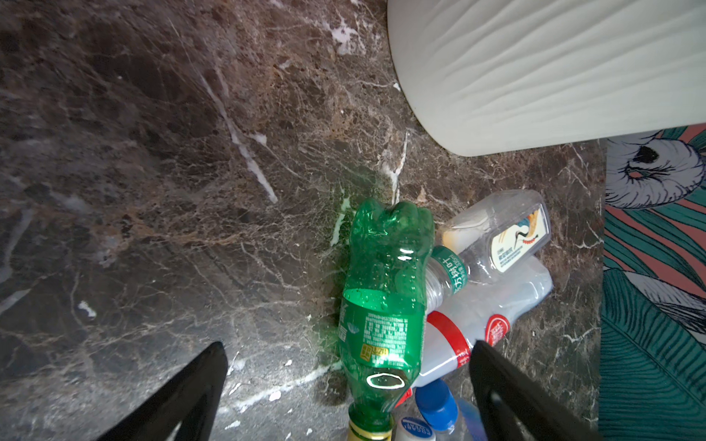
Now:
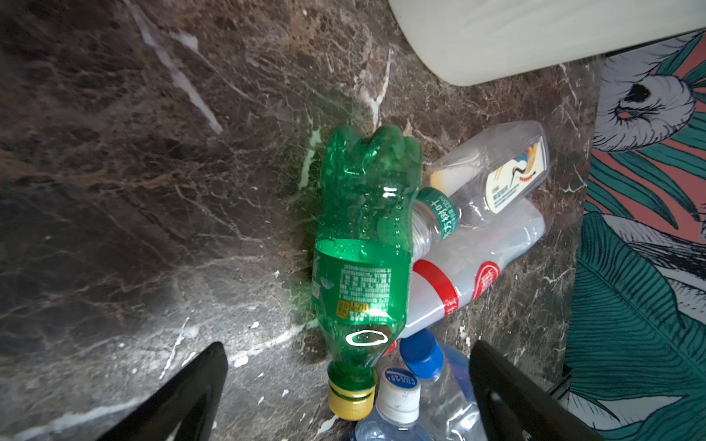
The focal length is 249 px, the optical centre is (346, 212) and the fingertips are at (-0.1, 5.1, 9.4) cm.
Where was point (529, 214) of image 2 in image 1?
[535, 270]
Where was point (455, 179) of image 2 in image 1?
[463, 240]
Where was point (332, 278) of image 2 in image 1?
[358, 324]
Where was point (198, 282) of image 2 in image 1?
[249, 322]
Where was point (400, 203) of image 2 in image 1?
[415, 263]
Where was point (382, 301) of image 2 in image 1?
[399, 347]
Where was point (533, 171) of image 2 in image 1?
[535, 234]
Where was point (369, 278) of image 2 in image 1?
[389, 326]
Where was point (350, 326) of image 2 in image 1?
[372, 368]
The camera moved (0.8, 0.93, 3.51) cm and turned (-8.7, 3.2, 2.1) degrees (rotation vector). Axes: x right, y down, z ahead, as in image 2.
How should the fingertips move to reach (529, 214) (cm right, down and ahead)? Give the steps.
In image 1: (535, 270)
Lens distortion: small
Corrected for the turn = (535, 270) rotated by (8.7, -3.2, -2.1) degrees = (512, 223)
Parallax in x = 512 - 529 = -17 px
Pixels from centre = 512 - 346 = 166 px
Depth = (focal length * move right - pixels from centre * move ahead) / parallax = (249 * 0.8 - 166 * 3.51) / (-17) = (199.2 - 582.66) / (-17) = -383.46 / (-17) = 22.6 cm
Right of the camera ~ 16.8 cm
Down from the camera ~ 0.2 cm
From the fingertips = (right, down, depth) - fingertips = (16.8, 0.2, 22.6) - (-0.1, 5.1, 9.4) = (16.9, -4.9, 13.2) cm
Between the fingers? no
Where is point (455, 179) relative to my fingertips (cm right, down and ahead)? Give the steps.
In image 1: (463, 240)
Lens distortion: small, but non-square pixels can throw off triangulation
Estimated depth ~ 19.5 cm
Right of the camera = (x - centre x) * depth / focal length = (455 - 346) * 19.5 / 249 = 8.5 cm
Down from the camera = (y - centre y) * depth / focal length = (179 - 212) * 19.5 / 249 = -2.6 cm
From the fingertips = (right, down, depth) - fingertips = (8.5, -2.6, 19.5) - (-0.1, 5.1, 9.4) = (8.6, -7.7, 10.1) cm
Between the fingers? no
